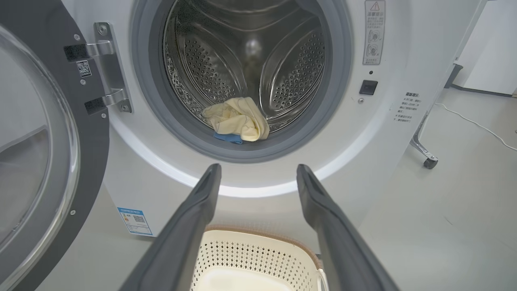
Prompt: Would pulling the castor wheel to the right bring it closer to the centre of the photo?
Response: no

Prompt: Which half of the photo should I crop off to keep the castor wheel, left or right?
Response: left

